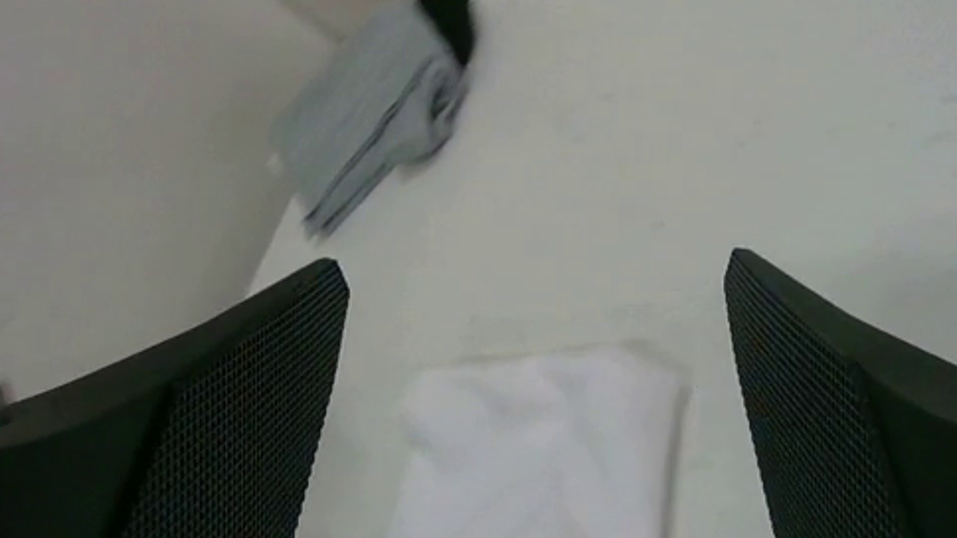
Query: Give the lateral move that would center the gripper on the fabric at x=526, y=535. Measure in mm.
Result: Left 11 millimetres
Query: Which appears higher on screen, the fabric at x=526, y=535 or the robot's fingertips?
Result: The robot's fingertips
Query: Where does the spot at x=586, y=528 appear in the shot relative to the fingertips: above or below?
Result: Below
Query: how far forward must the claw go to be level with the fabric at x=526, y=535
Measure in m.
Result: 0.028 metres
